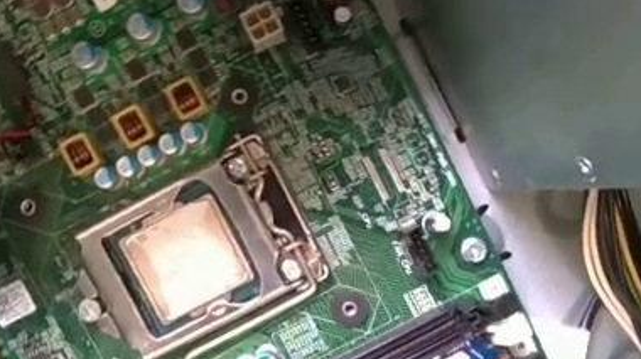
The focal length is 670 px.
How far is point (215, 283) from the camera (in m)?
0.207
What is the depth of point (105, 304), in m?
0.209
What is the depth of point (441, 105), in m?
0.215
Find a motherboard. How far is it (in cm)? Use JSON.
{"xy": [115, 213], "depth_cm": 20.8}
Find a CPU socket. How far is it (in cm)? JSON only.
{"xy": [213, 255], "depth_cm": 20.6}
